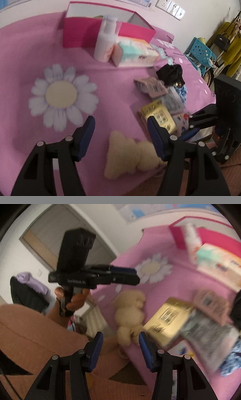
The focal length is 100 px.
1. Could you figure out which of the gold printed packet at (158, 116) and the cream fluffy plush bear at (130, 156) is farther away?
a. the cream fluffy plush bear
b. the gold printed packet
b
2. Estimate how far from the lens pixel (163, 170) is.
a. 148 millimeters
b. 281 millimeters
a
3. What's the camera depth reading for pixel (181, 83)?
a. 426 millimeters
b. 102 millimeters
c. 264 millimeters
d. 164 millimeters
c
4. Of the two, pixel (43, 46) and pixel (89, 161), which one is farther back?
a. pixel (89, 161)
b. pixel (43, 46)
b
